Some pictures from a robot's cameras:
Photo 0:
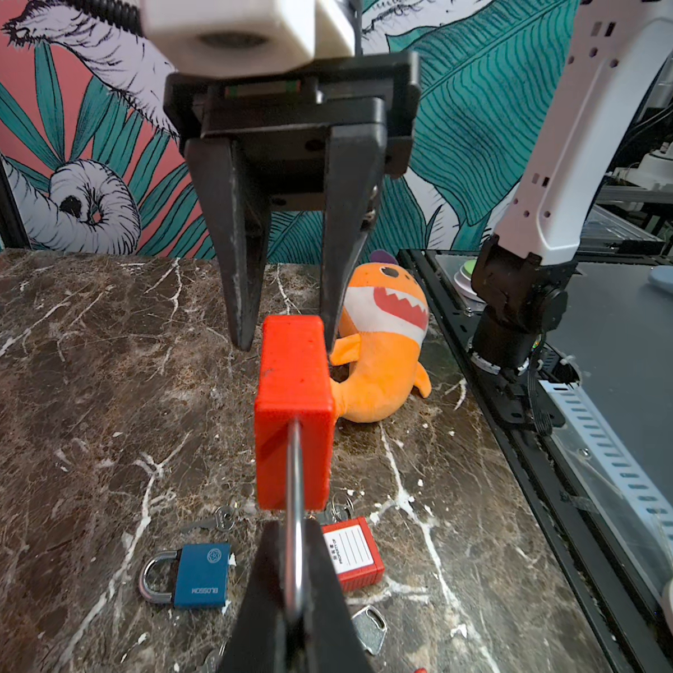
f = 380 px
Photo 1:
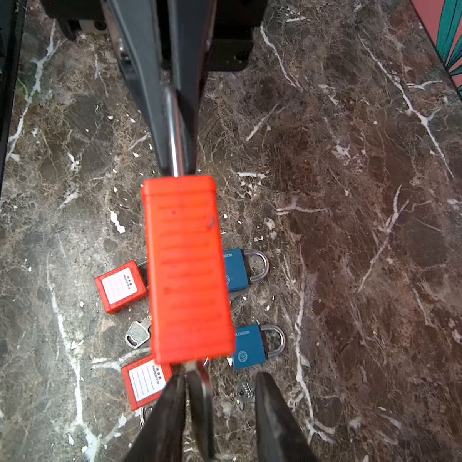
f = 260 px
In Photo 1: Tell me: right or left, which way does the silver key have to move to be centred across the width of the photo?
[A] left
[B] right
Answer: B
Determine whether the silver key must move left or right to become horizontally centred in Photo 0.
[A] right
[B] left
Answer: A
